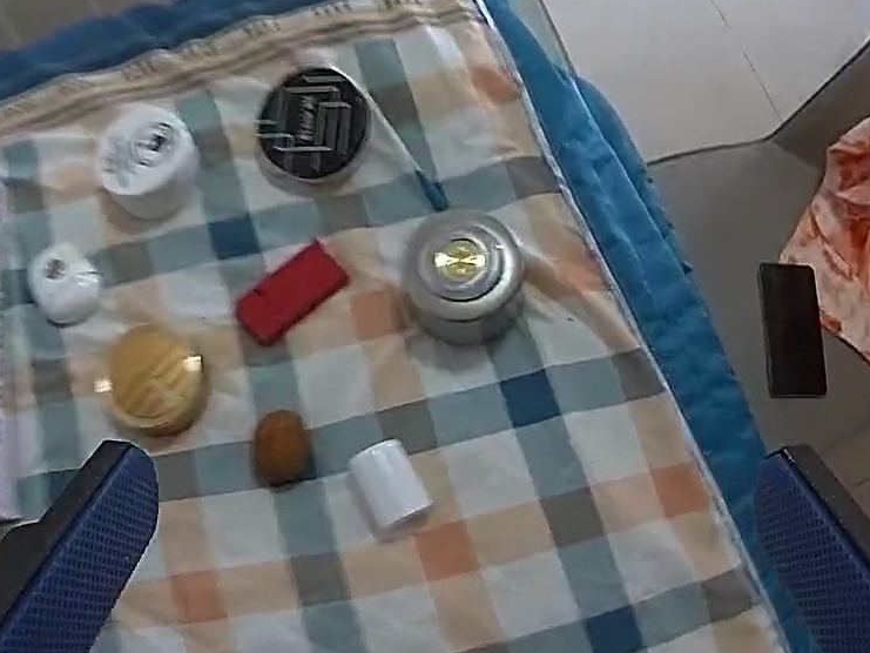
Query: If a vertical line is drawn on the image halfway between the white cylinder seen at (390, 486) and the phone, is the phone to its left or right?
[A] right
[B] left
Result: A
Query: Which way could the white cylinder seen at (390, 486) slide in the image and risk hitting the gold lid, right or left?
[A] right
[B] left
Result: B
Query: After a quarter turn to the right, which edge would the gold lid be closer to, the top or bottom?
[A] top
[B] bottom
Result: A
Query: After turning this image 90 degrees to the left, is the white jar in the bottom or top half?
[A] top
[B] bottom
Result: B
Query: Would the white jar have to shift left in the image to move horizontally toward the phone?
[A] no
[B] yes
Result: A
